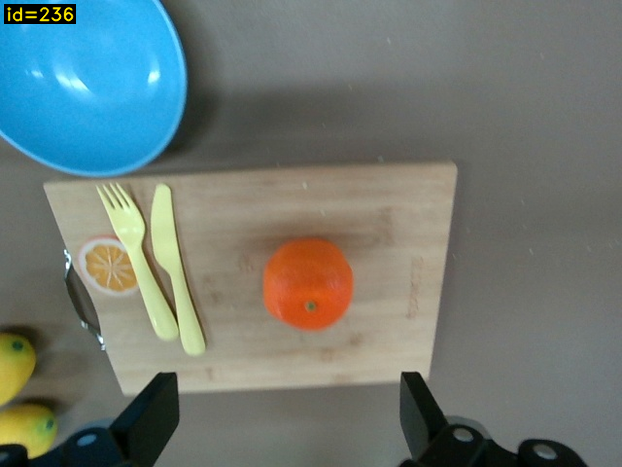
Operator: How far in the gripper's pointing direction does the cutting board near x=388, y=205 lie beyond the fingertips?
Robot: 15.7 centimetres.
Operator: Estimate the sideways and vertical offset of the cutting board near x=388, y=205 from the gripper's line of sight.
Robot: 7.2 centimetres to the right and 7.6 centimetres up.
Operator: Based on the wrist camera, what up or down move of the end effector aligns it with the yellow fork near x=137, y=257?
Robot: 3.2 centimetres up.
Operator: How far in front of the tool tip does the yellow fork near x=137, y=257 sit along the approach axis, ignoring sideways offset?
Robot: 15.9 centimetres.
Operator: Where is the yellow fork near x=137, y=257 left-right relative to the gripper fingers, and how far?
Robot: 14.0 centimetres to the left.
